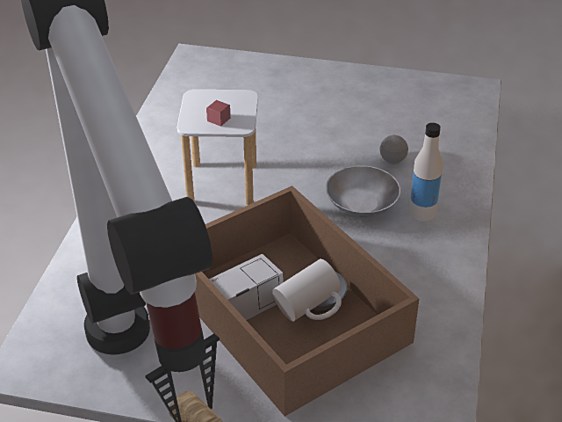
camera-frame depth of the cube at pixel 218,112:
2.0 metres
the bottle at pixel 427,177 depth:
2.0 metres
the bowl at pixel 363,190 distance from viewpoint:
2.1 metres
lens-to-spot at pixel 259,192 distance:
2.1 metres
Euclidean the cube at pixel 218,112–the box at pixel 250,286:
0.4 metres
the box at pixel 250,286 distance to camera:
1.8 metres
